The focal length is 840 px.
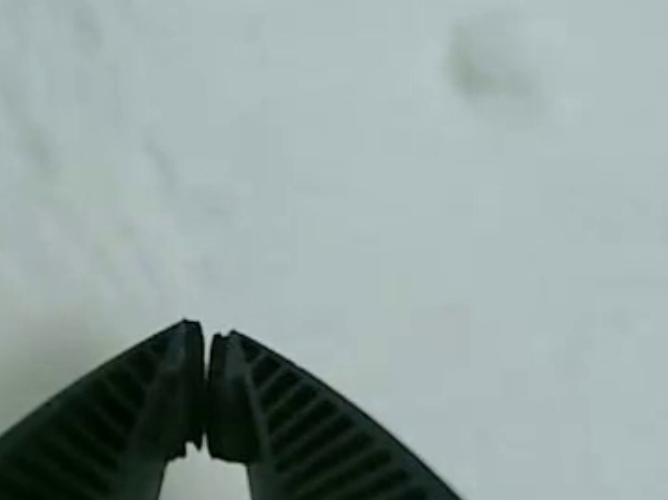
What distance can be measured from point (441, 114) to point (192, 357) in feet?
0.255

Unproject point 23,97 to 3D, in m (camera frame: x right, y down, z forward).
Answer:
(-0.064, -0.032, 0.168)

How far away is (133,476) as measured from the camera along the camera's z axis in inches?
4.15

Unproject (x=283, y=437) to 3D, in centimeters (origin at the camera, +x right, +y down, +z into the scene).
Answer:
(-0.6, 2.4, 10.9)

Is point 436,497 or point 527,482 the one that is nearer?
point 436,497

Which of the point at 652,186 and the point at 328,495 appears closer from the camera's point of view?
the point at 328,495

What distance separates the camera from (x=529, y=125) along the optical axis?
177 millimetres

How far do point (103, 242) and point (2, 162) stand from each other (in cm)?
2.7

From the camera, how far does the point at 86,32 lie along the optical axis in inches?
6.76

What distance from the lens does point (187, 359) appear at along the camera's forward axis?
12.6 cm

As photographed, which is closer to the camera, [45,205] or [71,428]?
[71,428]

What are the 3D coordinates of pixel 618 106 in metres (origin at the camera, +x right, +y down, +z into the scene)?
(0.057, -0.029, 0.180)

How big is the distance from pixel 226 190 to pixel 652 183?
8.5 centimetres

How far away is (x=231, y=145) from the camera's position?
171mm

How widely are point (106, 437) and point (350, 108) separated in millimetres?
91

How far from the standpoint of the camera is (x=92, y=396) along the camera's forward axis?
0.114 m

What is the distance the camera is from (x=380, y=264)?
0.557ft

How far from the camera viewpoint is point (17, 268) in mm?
162

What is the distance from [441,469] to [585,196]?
61 millimetres

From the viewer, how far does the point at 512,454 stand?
166 mm
